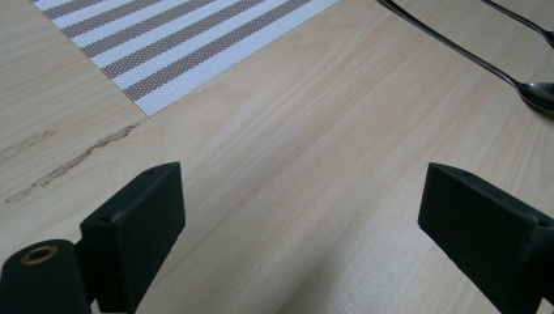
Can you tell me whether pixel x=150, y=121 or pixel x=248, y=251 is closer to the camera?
pixel x=248, y=251
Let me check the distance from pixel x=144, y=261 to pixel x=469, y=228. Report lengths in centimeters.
8.6
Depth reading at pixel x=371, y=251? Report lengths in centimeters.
13.8
